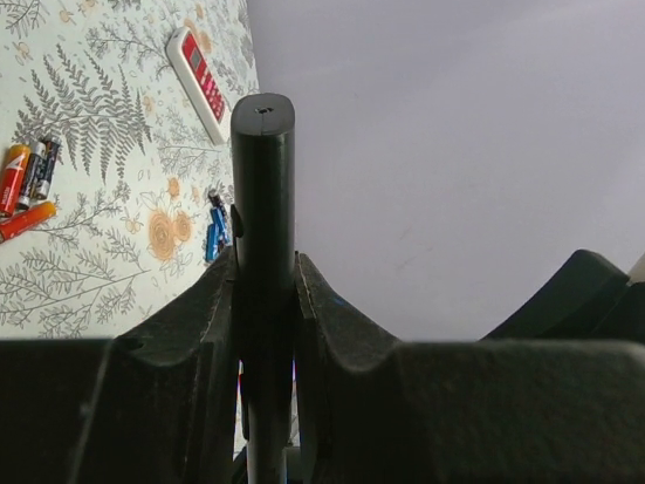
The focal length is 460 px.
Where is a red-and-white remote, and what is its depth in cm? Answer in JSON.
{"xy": [185, 56], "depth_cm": 47.4}
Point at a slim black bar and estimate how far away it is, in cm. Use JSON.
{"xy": [261, 117], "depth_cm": 9.2}
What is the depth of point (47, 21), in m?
0.309
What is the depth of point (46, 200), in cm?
28.3
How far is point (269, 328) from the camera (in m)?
0.107
